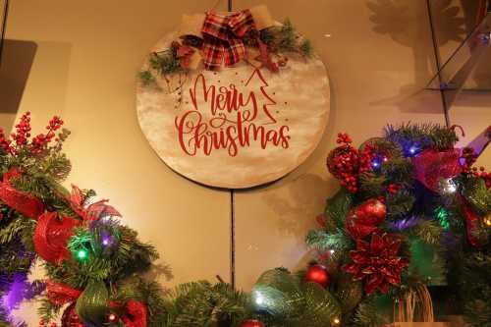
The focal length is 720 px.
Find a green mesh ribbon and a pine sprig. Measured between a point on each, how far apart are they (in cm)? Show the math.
Green mesh ribbon: pixel (295, 300), depth ≈ 123.3 cm
Pine sprig: pixel (329, 240), depth ≈ 134.3 cm
Gap in the image plane ≈ 11.8 cm
Depth gap = 134.3 - 123.3 = 11.0 cm
Distance = √(gap in the image plane² + depth gap²) = √(11.8² + 11.0²) = 16.1 cm
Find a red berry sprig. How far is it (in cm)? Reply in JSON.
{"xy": [46, 137], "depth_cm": 143.4}
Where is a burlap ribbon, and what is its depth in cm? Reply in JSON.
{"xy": [222, 35], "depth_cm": 153.8}
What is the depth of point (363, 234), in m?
1.279
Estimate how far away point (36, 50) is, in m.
1.547
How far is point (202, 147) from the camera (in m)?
1.478
